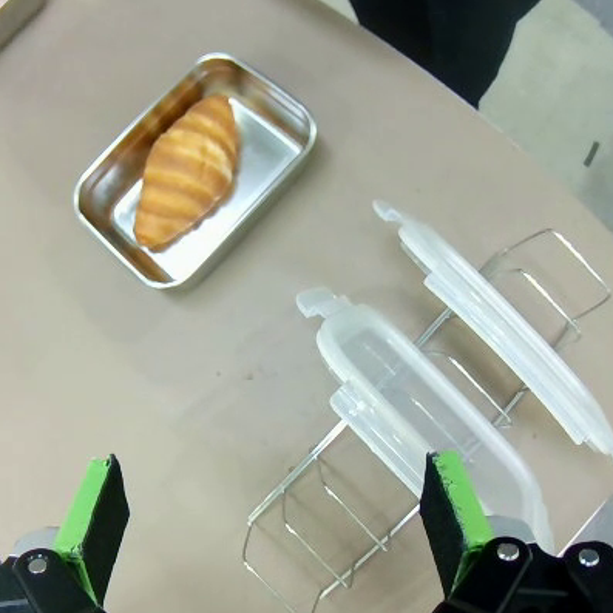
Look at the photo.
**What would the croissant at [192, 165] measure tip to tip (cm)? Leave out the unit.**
12.0

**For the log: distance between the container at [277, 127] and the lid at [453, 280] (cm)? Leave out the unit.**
24.8

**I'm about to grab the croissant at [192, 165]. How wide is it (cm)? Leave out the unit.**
7.3

